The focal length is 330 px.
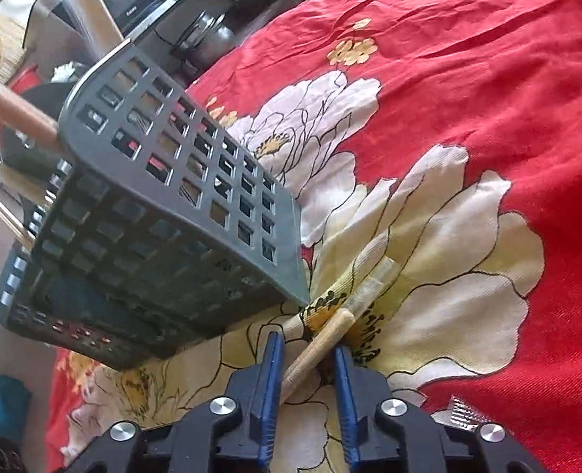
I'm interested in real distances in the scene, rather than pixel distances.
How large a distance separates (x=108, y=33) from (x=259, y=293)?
13.3 centimetres

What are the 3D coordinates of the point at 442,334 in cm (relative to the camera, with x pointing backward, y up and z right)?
(-9.3, -3.1, 4.8)

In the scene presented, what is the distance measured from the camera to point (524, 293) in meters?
0.08

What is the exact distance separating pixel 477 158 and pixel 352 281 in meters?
0.07

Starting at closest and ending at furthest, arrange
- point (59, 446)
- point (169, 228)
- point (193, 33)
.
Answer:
point (169, 228) → point (59, 446) → point (193, 33)

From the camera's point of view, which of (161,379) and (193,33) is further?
(193,33)

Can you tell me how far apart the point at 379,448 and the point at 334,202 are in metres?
0.11

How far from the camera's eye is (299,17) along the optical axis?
0.32m

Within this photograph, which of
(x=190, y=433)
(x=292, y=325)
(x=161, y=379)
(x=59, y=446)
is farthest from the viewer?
(x=59, y=446)

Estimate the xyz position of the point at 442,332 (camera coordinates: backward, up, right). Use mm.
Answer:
(-93, -30, 48)

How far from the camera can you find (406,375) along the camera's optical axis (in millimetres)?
94

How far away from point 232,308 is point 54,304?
0.317 ft

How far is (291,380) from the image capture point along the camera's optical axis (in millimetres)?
108

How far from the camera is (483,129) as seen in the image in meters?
0.11

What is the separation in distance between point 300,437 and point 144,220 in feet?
0.31

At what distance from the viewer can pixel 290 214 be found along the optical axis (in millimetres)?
166

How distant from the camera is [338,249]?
131 mm

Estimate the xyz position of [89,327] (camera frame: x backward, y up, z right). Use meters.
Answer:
(-0.154, -0.049, -0.115)

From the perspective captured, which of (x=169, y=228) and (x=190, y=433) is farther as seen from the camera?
(x=169, y=228)

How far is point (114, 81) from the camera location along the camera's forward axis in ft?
0.31

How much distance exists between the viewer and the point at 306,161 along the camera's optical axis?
183 mm

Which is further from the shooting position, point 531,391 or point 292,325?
point 292,325

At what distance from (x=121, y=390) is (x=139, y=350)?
54mm
